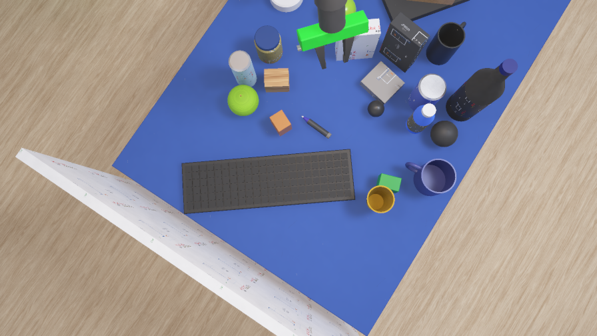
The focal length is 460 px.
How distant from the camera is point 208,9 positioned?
6.523 ft

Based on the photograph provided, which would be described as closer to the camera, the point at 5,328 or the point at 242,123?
the point at 242,123

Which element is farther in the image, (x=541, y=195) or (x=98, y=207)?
(x=541, y=195)

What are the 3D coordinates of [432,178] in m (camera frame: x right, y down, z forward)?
(0.339, 0.026, 1.176)

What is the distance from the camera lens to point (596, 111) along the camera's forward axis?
6.190 feet

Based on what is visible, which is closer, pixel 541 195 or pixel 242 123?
pixel 242 123

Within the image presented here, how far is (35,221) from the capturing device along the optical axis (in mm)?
1879

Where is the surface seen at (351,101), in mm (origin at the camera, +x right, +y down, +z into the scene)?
(139, -175, 1213)

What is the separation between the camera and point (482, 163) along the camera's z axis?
1869 mm

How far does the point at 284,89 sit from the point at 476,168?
3.378 ft

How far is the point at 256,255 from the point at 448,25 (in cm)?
73.7

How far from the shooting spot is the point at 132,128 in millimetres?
1923

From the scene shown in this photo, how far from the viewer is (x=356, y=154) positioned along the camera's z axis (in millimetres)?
1194

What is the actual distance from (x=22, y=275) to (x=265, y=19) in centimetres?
144.0

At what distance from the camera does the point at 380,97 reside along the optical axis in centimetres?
118.4

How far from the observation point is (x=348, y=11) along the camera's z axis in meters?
1.18

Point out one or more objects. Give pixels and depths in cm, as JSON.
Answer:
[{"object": "marker", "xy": [317, 127], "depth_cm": 119.1}, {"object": "can", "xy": [242, 68], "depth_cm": 109.3}, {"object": "ball", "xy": [376, 109], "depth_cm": 116.6}, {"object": "mug", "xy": [448, 38], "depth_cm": 119.2}]

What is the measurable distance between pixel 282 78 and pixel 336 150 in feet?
0.75
